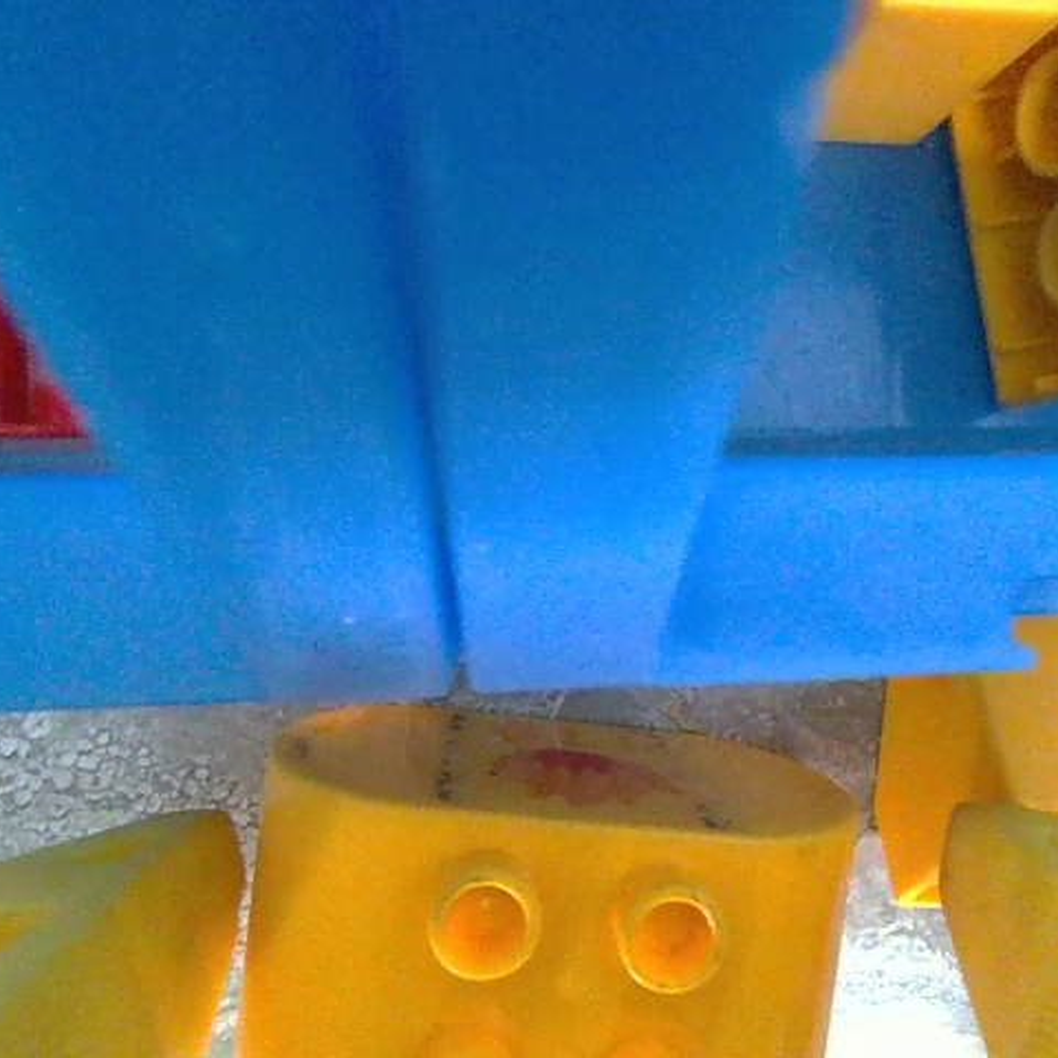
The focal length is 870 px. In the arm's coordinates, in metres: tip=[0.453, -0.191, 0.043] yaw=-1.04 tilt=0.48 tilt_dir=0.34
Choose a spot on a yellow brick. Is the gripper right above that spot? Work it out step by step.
Yellow brick: pixel (503, 887)
Where the gripper would land: (587, 855)
Gap right in the picture ≈ -0.010 m
Gap up in the picture ≈ 0.003 m
Picture right, in the arm's axes = (cos(yaw), sin(yaw)) = (cos(-1.04), sin(-1.04)) = (0.506, -0.862)
Picture up, in the arm's axes = (-sin(yaw), cos(yaw)) = (0.862, 0.506)
Move = gap right × picture right + gap up × picture up = -0.010 × (0.506, -0.862) + 0.003 × (0.862, 0.506) = (-0.002, 0.010) m
Goal = tip + move = (0.453, -0.191) + (-0.002, 0.010) = (0.451, -0.181) m
Length of the move = √((-0.002)² + 0.010²) = 0.010 m
Lined up (within 0.02 m)? 0.010 < 0.02, so yes
